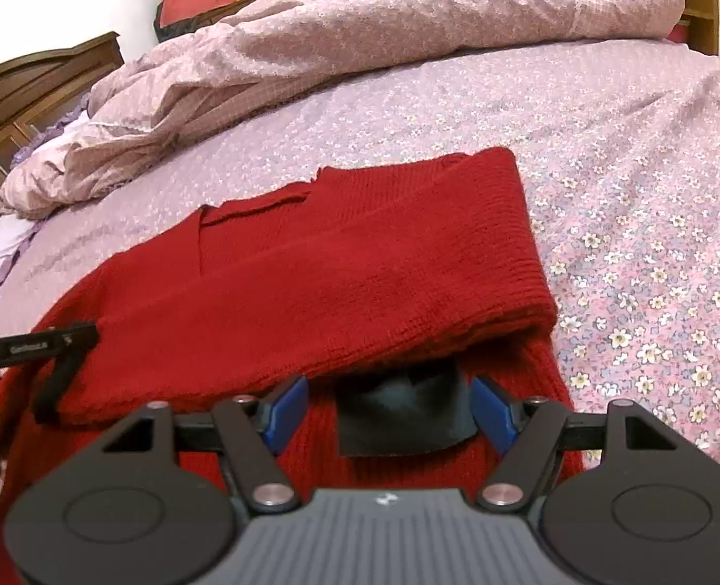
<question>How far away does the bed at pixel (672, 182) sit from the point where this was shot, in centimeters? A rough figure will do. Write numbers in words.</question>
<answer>Twenty-one centimetres.</answer>
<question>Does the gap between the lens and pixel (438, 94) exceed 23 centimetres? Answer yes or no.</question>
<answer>Yes.</answer>
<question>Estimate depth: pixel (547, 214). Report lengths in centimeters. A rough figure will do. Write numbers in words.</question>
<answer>Twenty-three centimetres.</answer>
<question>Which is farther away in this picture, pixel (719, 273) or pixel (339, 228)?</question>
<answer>Pixel (339, 228).</answer>
